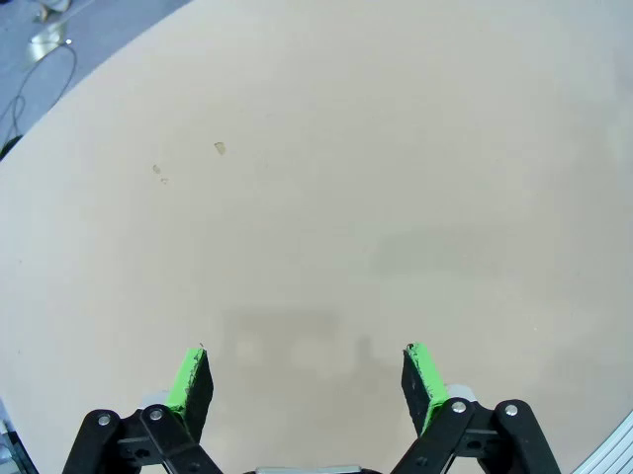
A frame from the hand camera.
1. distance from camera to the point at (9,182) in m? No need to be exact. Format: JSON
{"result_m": 0.32}
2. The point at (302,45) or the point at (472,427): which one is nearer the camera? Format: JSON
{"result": "point at (472,427)"}
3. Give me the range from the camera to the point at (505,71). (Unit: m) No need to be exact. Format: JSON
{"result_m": 0.29}
